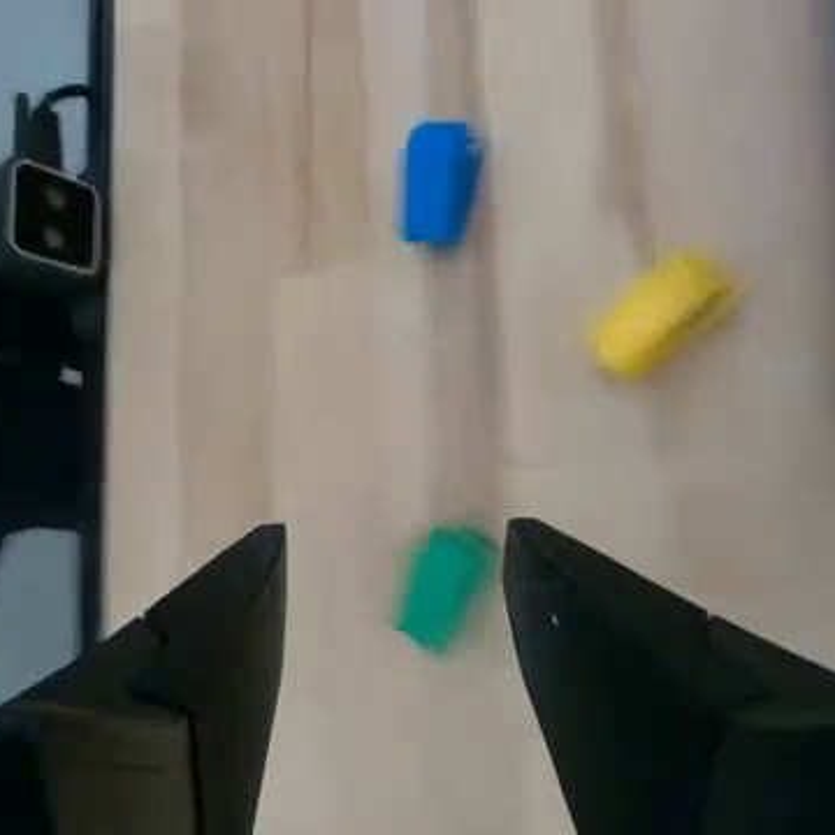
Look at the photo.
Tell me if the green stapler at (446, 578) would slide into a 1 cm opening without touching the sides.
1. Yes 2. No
2.
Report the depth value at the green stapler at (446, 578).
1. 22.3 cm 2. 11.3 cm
1.
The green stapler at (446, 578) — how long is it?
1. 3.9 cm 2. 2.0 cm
1.
